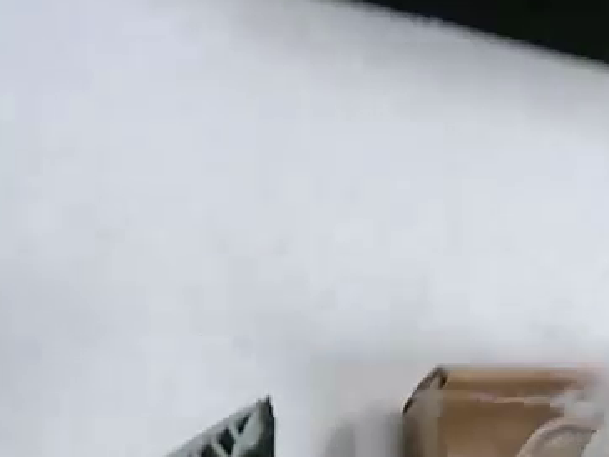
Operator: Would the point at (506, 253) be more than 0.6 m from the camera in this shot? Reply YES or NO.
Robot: NO
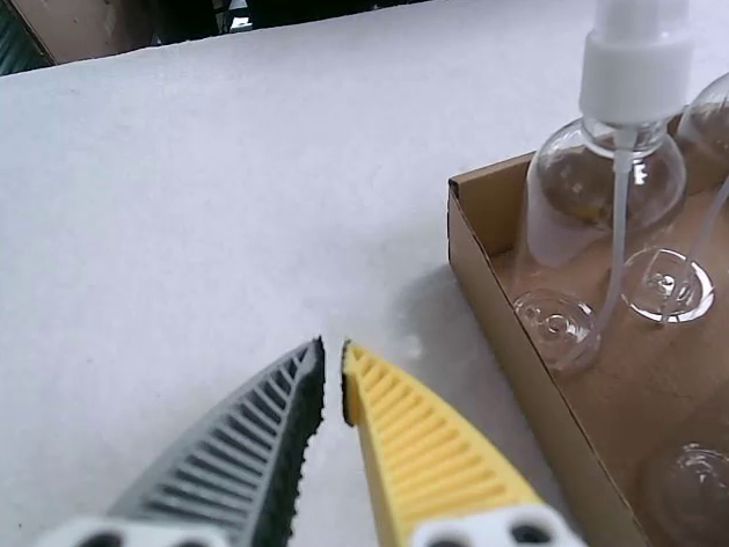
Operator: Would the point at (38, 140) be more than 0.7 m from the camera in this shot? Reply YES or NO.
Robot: NO
